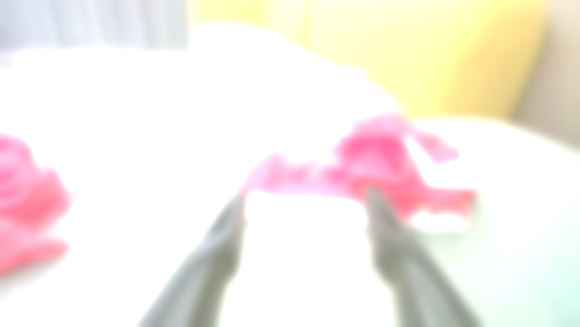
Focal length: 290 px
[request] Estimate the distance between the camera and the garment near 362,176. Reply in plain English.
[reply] I'd estimate 26.3 cm.
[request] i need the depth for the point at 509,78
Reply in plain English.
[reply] Roughly 75.9 cm.
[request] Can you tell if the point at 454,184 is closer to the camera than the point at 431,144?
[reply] Yes.
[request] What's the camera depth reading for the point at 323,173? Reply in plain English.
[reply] Estimated at 33.0 cm.
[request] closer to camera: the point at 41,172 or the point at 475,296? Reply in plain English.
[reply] The point at 475,296.
